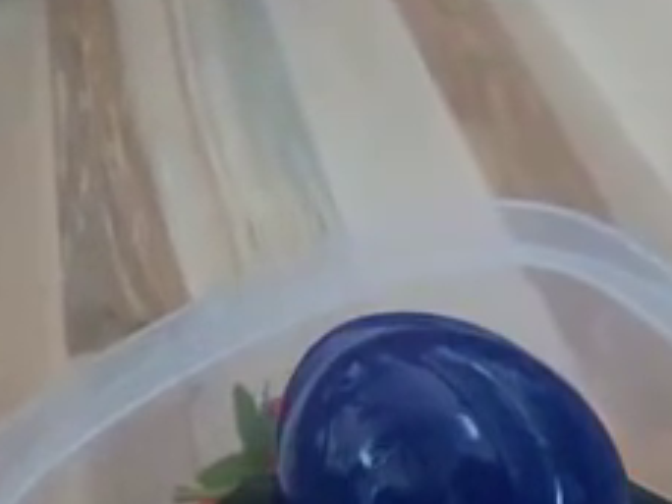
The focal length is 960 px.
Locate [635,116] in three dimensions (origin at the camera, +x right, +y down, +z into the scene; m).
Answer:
(0.089, -0.040, 0.288)

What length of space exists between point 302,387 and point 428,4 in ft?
0.892

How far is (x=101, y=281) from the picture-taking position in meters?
0.295

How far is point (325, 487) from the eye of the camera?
0.290ft

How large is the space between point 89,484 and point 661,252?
16.2 cm

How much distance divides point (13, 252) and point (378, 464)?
0.253 meters

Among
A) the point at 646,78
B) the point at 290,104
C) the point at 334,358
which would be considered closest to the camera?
the point at 334,358

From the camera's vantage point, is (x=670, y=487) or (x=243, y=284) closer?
(x=670, y=487)

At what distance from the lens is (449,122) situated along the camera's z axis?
306mm

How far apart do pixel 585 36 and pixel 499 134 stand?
0.165ft

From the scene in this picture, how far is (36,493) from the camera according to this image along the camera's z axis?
0.810ft

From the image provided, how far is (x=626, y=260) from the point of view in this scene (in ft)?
0.829

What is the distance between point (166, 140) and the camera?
1.097 feet

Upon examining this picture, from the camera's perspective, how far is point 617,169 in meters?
0.275

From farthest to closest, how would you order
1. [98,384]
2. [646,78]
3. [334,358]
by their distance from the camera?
[646,78]
[98,384]
[334,358]

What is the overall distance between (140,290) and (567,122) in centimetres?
13.9

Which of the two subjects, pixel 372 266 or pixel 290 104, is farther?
pixel 290 104

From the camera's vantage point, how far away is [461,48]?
1.081 feet

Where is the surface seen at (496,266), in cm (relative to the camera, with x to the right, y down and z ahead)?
(4.4, 0.4, 26.2)

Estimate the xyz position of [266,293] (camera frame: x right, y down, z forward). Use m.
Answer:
(-0.020, 0.012, 0.276)

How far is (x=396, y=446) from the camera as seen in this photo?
87 mm

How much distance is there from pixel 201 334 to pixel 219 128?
0.088m
